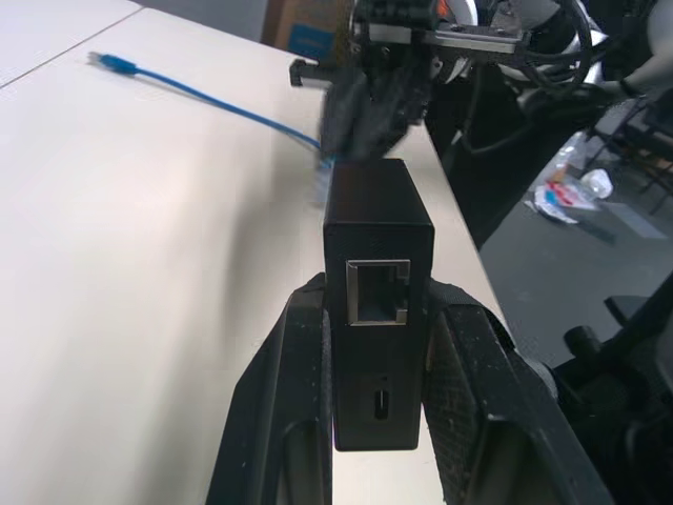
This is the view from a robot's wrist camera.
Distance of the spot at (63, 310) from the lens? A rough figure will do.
19 cm
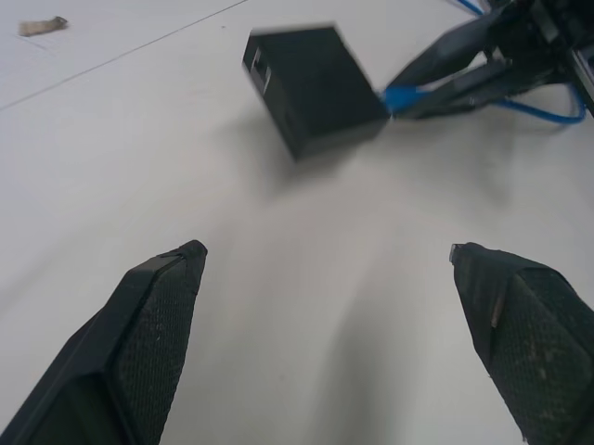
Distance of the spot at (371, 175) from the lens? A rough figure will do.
20 cm
